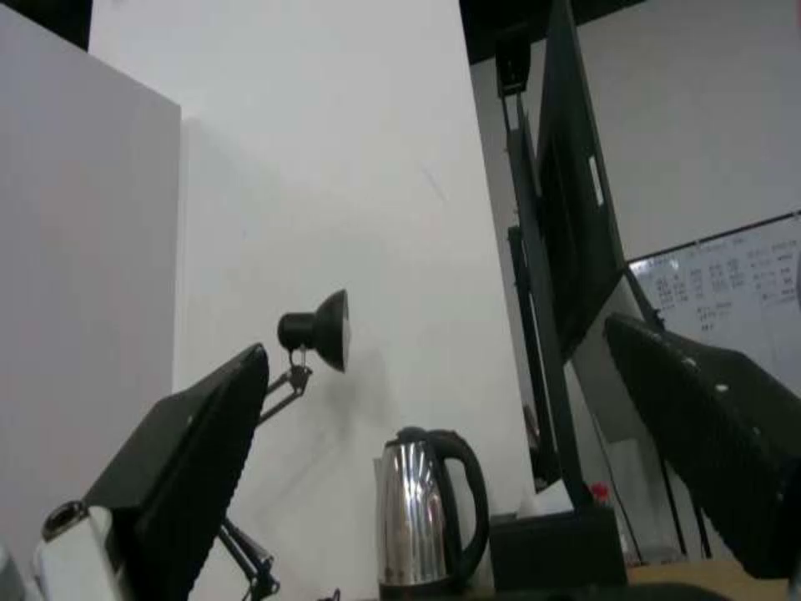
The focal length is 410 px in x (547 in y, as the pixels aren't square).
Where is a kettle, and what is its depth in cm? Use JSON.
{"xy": [424, 562], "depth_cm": 69.0}
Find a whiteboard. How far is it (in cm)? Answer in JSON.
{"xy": [724, 290], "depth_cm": 240.8}
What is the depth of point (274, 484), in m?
0.96
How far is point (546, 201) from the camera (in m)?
1.08
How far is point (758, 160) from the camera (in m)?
2.38
